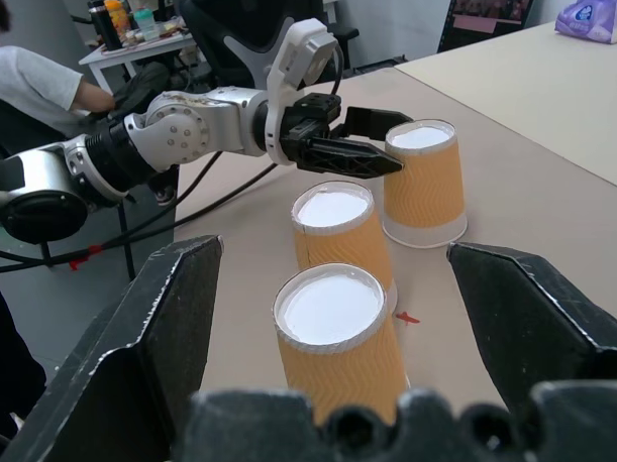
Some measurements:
the surface at (314,23) observed depth = 31 centimeters
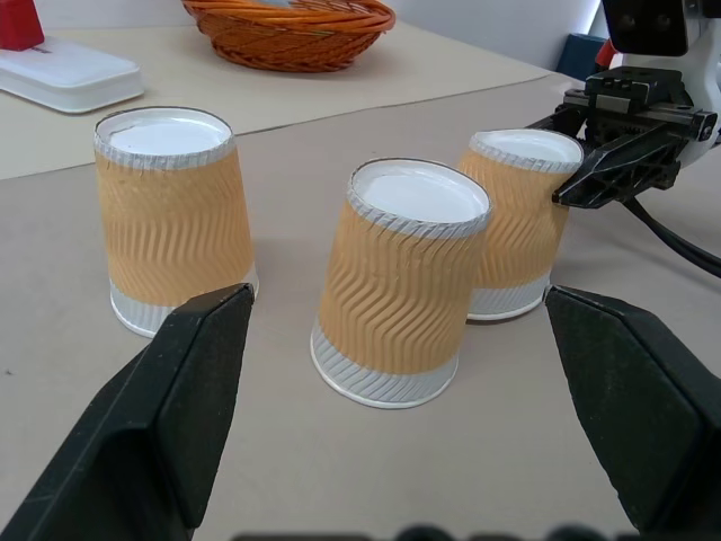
the surface at (251,390) observed depth = 19 centimeters
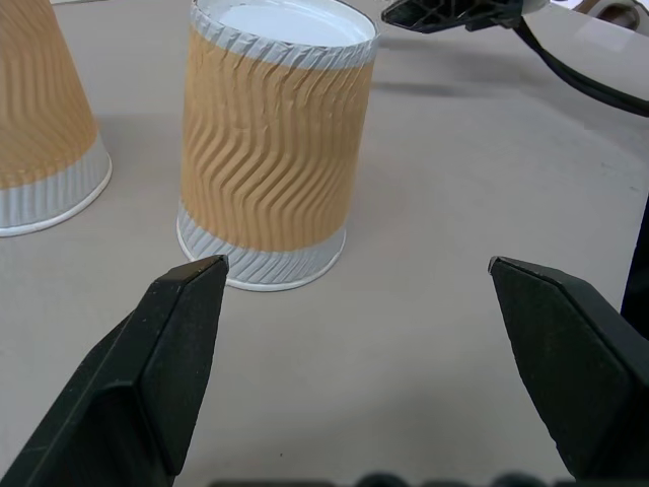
the surface at (175,312) observed depth = 7 centimeters
